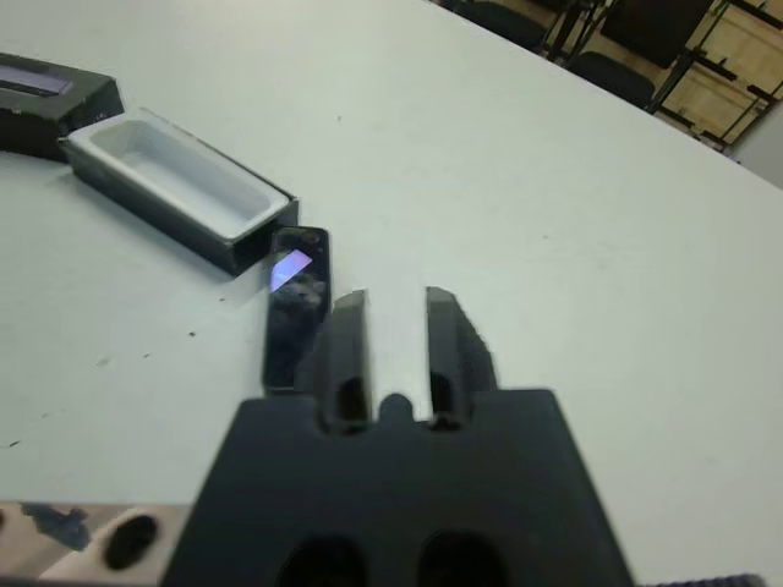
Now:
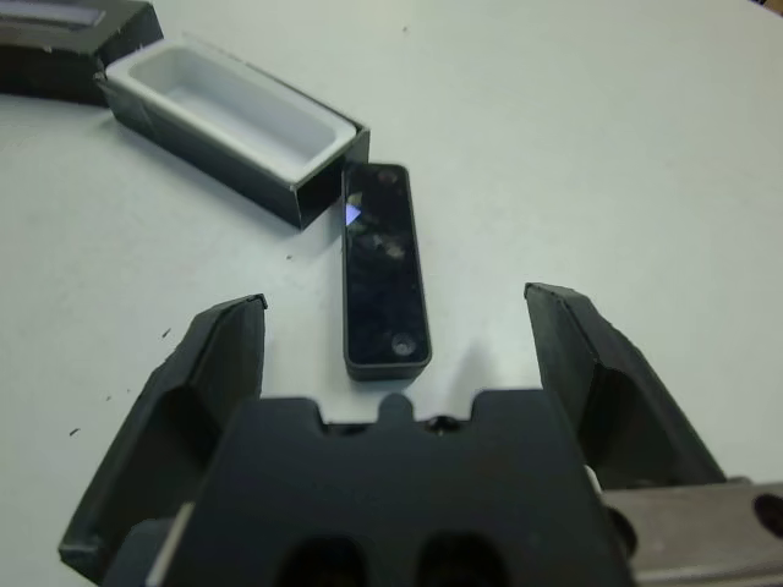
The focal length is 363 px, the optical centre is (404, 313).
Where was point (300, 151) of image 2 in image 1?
[239, 212]
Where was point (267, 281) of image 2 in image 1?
[199, 319]
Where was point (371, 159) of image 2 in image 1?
[300, 222]
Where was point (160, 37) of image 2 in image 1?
[121, 111]
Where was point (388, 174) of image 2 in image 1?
[312, 235]
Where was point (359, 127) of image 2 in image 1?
[291, 198]
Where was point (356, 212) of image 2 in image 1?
[282, 265]
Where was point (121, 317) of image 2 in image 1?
[62, 346]
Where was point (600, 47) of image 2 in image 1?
[501, 142]
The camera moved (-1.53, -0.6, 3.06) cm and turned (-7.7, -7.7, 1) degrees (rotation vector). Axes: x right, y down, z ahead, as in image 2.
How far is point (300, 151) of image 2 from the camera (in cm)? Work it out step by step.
Same point in image 1: (239, 212)
Lens distortion: small
With the camera's turn undone = (239, 212) rotated by (7.7, 7.7, -1) degrees = (287, 166)
Disparity in y = 166 - 151 = 15 px
Pixels from centre = 166 - 313 = -147 px
Depth = (focal length × move down - pixels from centre × move ahead) / disparity = (363 × (-0.6) - (-147) × 3.06) / 15 = (-217.8 - (-449.82)) / 15 = 232.02 / 15 = 15.5 cm
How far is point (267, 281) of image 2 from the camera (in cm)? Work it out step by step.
Same point in image 1: (199, 319)
Lens distortion: small
With the camera's turn undone = (199, 319) rotated by (7.7, 7.7, -1) degrees = (258, 274)
Disparity in x = 258 - 267 = -9 px, too small to triangulate
Depth by eye ≈ 13.1 cm
